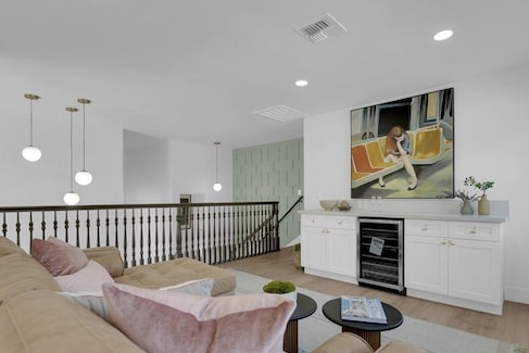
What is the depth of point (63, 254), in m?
1.76
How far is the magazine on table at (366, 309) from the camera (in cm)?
167.5
